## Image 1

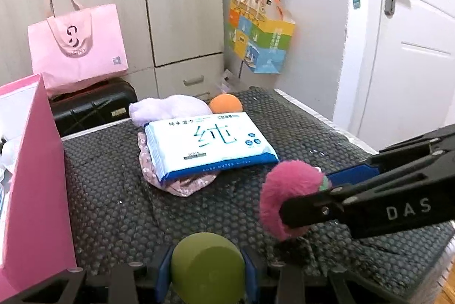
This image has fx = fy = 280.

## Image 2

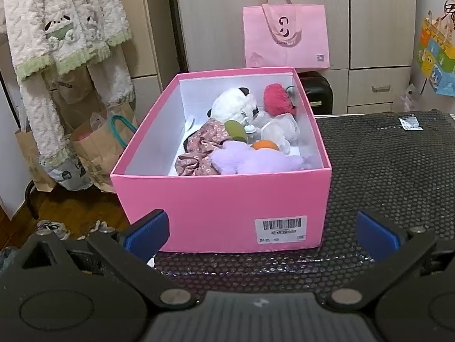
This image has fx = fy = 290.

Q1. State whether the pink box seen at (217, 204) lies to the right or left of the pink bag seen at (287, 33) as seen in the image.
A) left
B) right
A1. A

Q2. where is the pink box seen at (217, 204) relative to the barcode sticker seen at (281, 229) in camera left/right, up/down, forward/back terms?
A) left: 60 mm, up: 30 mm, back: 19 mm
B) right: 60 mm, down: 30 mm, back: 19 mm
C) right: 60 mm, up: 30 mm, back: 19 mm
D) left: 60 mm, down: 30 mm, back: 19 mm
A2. A

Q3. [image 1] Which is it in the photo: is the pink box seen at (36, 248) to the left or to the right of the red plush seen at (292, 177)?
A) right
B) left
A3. B

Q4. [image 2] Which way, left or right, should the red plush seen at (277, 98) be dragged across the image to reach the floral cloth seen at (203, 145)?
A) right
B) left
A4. B

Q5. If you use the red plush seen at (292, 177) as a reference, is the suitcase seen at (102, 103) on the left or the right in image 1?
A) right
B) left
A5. B

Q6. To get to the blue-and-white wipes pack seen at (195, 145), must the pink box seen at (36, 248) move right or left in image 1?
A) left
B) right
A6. B

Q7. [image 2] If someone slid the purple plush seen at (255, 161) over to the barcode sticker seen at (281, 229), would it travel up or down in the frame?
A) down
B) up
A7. A

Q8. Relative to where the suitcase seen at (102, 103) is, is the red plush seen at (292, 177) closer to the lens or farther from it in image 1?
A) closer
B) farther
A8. A

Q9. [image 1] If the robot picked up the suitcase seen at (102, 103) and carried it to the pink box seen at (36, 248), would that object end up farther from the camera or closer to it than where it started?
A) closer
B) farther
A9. A

